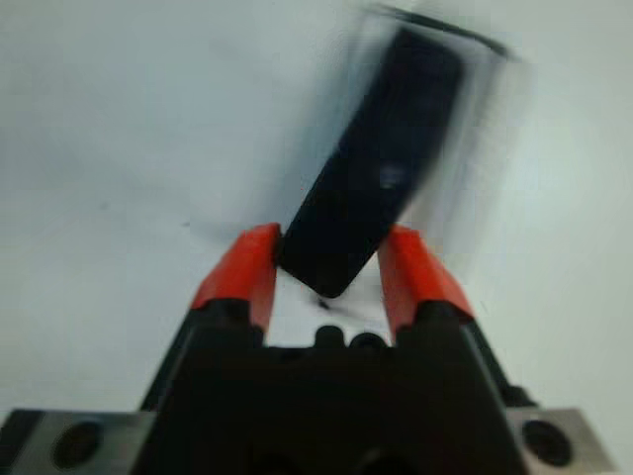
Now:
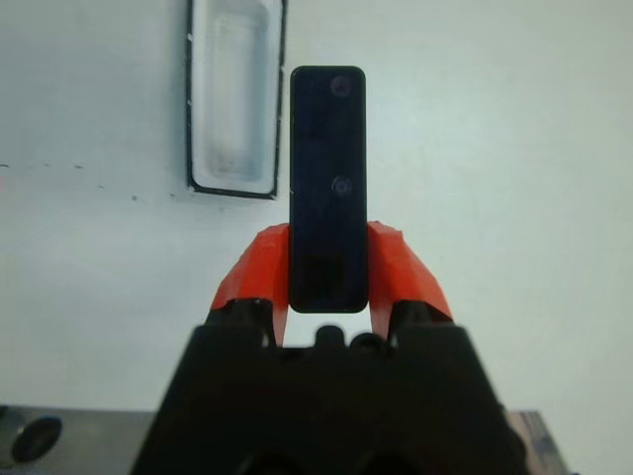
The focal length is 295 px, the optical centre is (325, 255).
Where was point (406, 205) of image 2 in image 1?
[567, 363]
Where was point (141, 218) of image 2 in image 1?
hidden
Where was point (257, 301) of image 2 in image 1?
on the gripper
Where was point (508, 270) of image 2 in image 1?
out of view
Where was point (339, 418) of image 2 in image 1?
on the gripper
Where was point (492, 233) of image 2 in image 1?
out of view
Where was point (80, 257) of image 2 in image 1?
[158, 333]
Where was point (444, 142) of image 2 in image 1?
out of view
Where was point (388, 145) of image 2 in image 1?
[572, 287]
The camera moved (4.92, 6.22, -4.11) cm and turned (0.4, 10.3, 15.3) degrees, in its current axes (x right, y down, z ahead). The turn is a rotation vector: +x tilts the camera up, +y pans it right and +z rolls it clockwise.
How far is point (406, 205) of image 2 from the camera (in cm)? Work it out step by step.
Same point in image 1: (567, 363)
Lens distortion: small
Without the rotation = (567, 363) rotated by (-0.4, -10.3, -15.3) degrees = (506, 299)
Parallax in x = 506 - 406 = 100 px
Pixels from centre = 506 - 325 = 181 px
Depth = (focal length × move right - pixels from centre × move ahead) / parallax = (295 × 4.92 - 181 × (-4.11)) / 100 = (1451.4 - (-743.91)) / 100 = 2195.31 / 100 = 22.0 cm
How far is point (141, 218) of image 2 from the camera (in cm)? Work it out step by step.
Same point in image 1: hidden, so can't triangulate
Depth ≈ 17.5 cm
